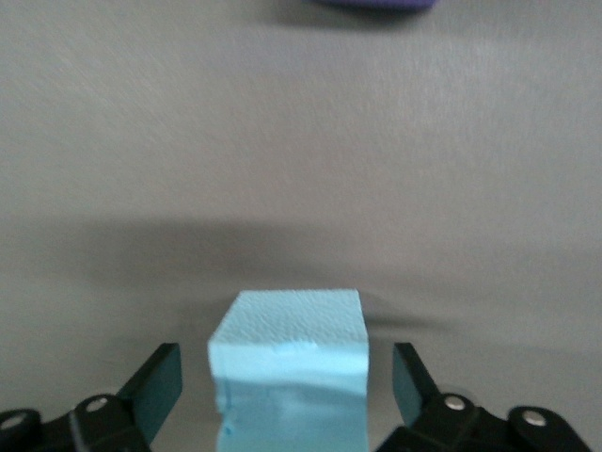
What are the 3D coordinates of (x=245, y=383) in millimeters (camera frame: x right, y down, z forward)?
(-20, 55, 127)

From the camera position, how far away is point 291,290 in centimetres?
18.7

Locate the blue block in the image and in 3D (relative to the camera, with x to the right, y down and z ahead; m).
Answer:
(287, 349), at (-0.006, 0.042, 0.126)

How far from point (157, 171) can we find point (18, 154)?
0.071 metres

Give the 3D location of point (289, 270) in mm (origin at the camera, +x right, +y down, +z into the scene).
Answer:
(-7, 22, 186)

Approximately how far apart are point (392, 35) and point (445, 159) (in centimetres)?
6.3

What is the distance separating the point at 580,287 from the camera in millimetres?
183

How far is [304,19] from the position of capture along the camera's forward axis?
167 millimetres

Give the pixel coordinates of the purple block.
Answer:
(375, 5)

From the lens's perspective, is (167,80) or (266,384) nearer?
(266,384)

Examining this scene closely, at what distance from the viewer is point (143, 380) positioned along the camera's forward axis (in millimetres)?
122

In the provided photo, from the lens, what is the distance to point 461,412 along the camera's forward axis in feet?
0.325

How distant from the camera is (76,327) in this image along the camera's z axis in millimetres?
194

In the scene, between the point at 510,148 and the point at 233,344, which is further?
the point at 510,148

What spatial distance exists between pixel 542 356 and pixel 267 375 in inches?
6.03

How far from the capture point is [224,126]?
6.91 inches

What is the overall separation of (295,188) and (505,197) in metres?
0.103

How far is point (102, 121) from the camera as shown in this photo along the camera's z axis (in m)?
0.177

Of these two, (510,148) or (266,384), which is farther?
(510,148)
